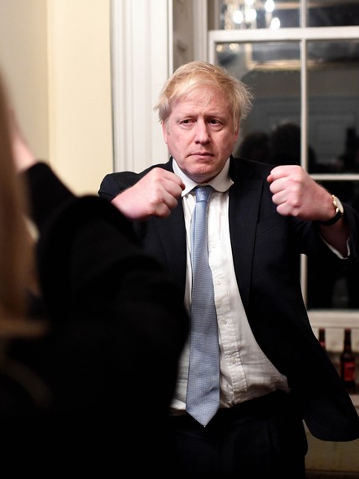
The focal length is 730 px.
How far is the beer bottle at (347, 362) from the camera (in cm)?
277.7
